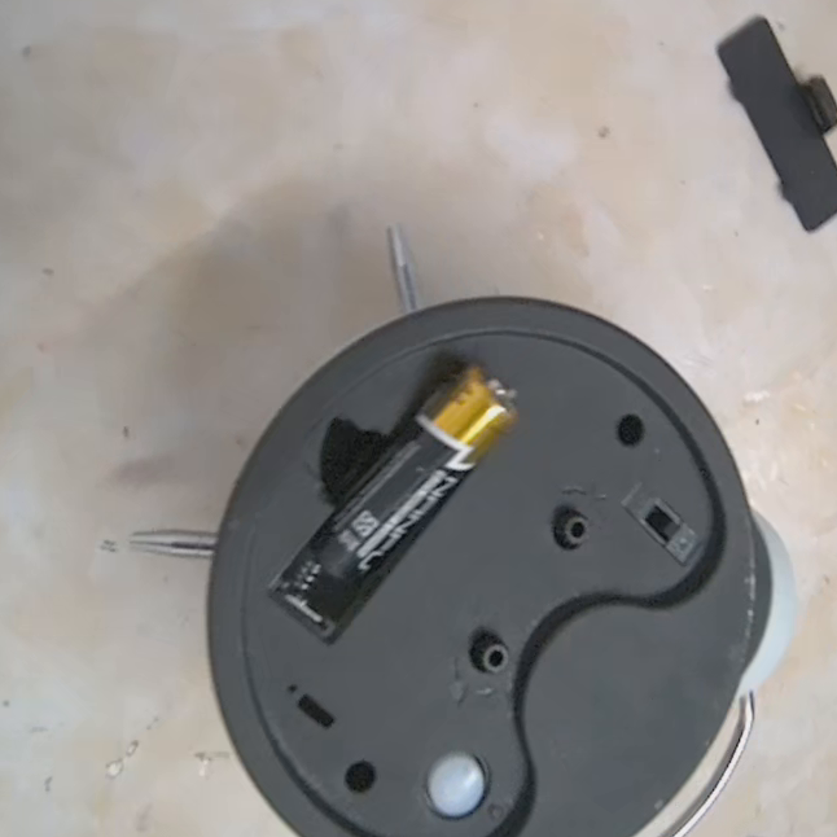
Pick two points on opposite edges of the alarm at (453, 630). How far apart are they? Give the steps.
Actual size: about 11.3 cm
Edges: (237, 757), (736, 466)
Size in pixels = sqrt((736 - 237)^2 + (757 - 466)^2) = 578 px
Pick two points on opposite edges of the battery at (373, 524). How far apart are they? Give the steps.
Actual size: about 5.6 cm
Edges: (299, 613), (496, 379)
Size in pixels = sqrt((496 - 299)^2 + (613 - 379)^2) = 306 px
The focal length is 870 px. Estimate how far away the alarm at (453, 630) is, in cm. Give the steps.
Depth = focal length * actual size / size in pixels = 870 * 11.3 / 578 = 17.0 cm
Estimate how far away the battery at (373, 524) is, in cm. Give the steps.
Depth = focal length * actual size / size in pixels = 870 * 5.6 / 306 = 15.9 cm
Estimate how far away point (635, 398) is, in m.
0.181
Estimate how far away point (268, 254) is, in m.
0.208
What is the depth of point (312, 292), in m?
0.211
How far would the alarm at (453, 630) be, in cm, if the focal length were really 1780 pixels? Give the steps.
Depth = focal length * actual size / size in pixels = 1780 * 11.3 / 578 = 34.8 cm
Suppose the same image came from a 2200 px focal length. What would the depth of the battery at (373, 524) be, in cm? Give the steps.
Depth = focal length * actual size / size in pixels = 2200 * 5.6 / 306 = 40.3 cm
